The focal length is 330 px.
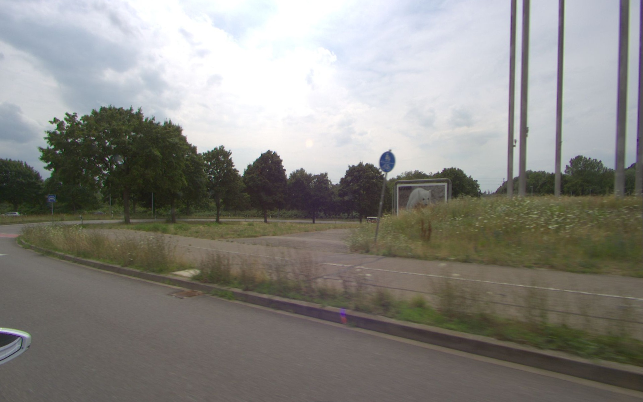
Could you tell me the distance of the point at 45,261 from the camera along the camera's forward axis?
31.2ft

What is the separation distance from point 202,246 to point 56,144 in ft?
103

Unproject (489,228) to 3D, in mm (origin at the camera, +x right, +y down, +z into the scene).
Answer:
(5768, 698, 11296)

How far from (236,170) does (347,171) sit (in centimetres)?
2438

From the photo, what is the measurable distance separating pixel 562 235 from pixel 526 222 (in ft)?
4.92

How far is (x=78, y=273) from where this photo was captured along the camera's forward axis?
7826mm

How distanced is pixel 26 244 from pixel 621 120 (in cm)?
2397

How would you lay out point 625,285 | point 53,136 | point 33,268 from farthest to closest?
point 53,136
point 33,268
point 625,285

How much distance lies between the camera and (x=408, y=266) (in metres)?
7.30

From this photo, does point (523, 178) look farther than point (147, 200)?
No

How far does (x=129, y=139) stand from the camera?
32893mm

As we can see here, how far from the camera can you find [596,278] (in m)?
5.90

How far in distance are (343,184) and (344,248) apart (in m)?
60.4

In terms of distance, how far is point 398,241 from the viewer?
34.4 feet

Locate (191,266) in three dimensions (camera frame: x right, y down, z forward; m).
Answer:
(-3.04, 1.33, 7.66)

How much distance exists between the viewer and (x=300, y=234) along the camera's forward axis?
15.6m

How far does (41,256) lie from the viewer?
34.5 ft

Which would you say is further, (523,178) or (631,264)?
(523,178)

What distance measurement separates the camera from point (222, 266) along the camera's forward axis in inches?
242

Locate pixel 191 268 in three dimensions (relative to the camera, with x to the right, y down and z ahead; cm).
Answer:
(-274, 125, 692)

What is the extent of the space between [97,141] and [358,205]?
157ft

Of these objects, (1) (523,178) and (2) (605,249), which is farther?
(1) (523,178)

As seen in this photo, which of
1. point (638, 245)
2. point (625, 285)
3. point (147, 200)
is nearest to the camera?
point (625, 285)
